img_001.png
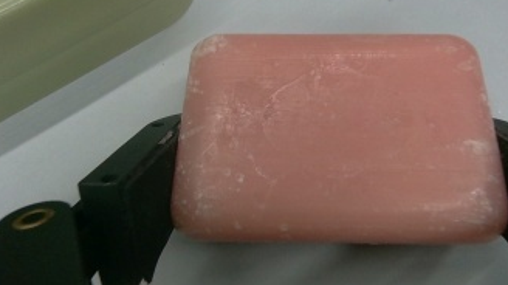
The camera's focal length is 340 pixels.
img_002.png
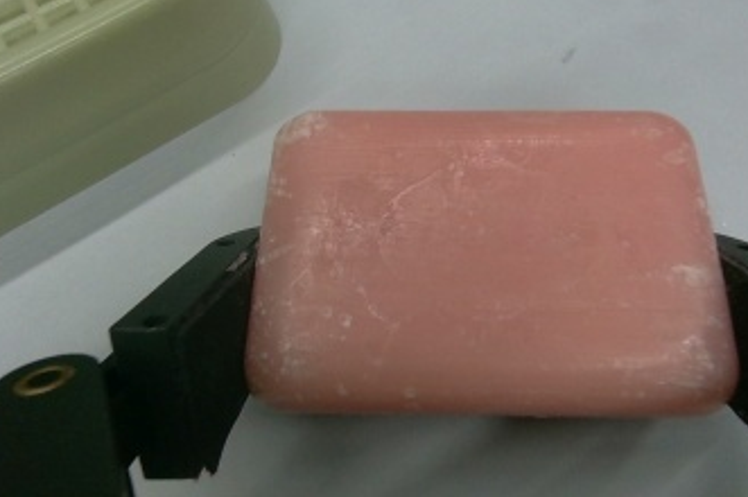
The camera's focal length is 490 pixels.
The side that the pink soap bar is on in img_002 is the right.
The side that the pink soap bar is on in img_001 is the right.
